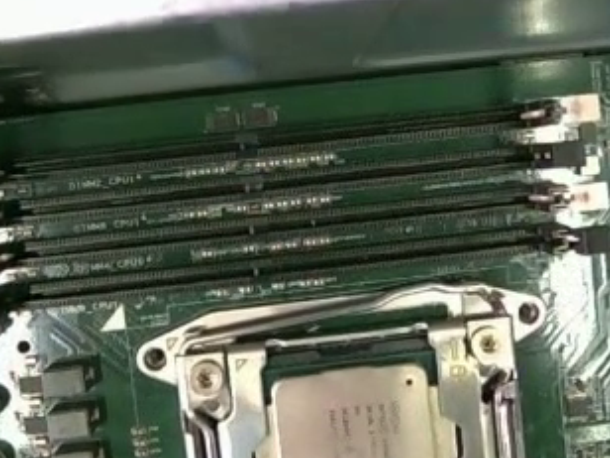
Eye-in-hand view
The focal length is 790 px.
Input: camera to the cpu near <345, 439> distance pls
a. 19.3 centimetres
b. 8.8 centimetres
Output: a. 19.3 centimetres
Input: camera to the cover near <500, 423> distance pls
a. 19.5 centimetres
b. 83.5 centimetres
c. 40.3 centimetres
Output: a. 19.5 centimetres
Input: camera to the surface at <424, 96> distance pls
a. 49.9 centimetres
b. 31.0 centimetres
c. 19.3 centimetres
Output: c. 19.3 centimetres
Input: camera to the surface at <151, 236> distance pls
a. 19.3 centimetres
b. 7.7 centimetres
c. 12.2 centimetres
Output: a. 19.3 centimetres
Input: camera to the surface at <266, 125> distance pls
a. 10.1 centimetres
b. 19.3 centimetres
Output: b. 19.3 centimetres
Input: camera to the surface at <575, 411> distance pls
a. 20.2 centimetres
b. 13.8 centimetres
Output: a. 20.2 centimetres
